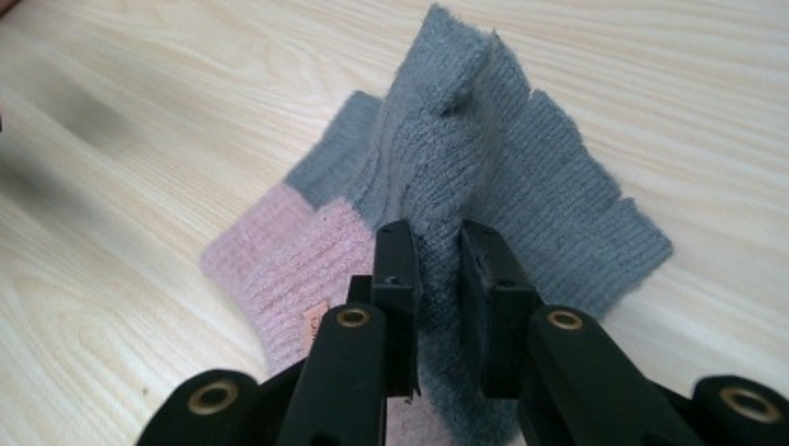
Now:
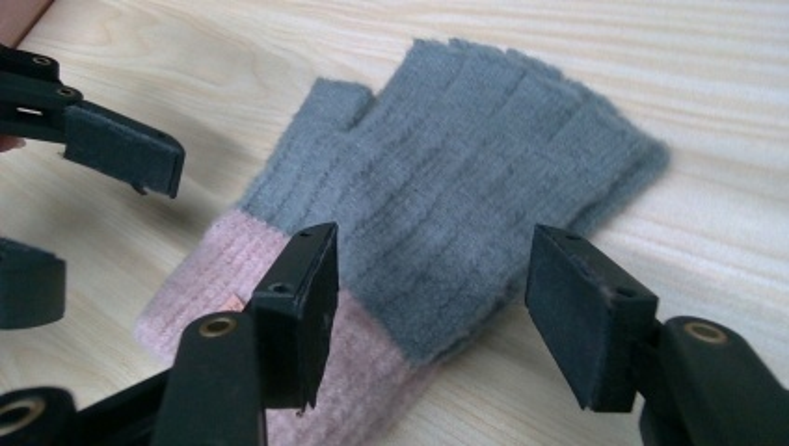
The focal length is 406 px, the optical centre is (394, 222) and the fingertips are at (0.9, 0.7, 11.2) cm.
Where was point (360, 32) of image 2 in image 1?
[363, 43]
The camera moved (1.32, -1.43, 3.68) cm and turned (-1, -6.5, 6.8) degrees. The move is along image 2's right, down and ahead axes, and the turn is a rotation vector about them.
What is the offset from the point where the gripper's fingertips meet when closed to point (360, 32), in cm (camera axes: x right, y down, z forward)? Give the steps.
Same point in image 1: (363, 43)
Lens distortion: small
Corrected for the turn = (363, 43) rotated by (1, 6.5, -6.8) degrees = (388, 38)
Shift in x = 388 - 360 = 28 px
Pixels from centre = 388 - 394 = -6 px
Depth = (focal length × move right - pixels from centre × move ahead) / shift = (406 × 1.32 - (-6) × 3.68) / 28 = (535.92 - (-22.08)) / 28 = 558 / 28 = 19.9 cm
Right of the camera = (x - centre x) × depth / focal length = (360 - 394) × 19.9 / 406 = -1.7 cm
Down from the camera = (y - centre y) × depth / focal length = (32 - 222) × 19.9 / 406 = -9.3 cm
From the fingertips = (right, down, depth) - fingertips = (-1.7, -9.3, 19.9) - (0.9, 0.7, 11.2) = (-2.6, -10.0, 8.7) cm
Would closing now pinch that exact spot? no
